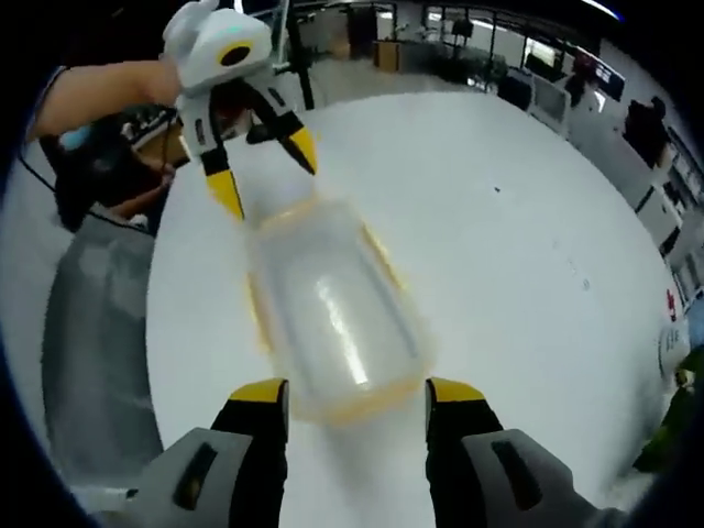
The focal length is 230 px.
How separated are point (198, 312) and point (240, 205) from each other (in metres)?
0.162

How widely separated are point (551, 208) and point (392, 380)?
386 mm

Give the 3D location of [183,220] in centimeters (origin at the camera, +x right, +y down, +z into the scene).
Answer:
(-32.2, -9.4, 34.1)

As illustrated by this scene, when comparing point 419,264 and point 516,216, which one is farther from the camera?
point 516,216

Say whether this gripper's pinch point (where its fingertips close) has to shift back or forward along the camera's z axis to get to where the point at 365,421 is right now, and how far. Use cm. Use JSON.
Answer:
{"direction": "forward", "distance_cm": 4.9}

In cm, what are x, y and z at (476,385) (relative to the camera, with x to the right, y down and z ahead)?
(11.6, 11.0, 18.1)

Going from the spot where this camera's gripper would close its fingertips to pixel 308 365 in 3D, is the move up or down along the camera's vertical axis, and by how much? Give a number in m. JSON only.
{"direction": "down", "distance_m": 0.036}

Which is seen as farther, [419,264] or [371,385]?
[419,264]

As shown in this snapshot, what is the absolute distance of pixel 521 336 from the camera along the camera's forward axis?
19.8 centimetres

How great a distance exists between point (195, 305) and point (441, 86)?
4.329 m

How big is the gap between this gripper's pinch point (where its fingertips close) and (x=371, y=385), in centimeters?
8.3

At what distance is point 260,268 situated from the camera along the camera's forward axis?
269 millimetres

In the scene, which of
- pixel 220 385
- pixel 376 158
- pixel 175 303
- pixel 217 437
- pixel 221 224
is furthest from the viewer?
pixel 376 158

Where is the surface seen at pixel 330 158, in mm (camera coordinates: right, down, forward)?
(-44, -198, 377)

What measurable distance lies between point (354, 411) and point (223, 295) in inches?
7.94

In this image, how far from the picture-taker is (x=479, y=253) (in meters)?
0.255

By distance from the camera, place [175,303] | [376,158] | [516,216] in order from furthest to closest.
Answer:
[376,158] → [516,216] → [175,303]

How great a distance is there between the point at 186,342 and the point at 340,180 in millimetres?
317

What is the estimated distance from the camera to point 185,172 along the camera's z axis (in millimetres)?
448

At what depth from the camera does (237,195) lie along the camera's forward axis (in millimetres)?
171

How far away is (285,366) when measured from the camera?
208 mm

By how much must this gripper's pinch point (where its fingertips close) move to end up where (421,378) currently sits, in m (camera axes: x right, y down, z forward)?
(0.050, 0.045, 0.065)

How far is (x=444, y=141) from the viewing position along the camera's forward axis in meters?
0.394

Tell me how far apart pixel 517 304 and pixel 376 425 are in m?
0.198

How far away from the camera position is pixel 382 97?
1.845 ft

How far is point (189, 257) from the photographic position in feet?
0.955
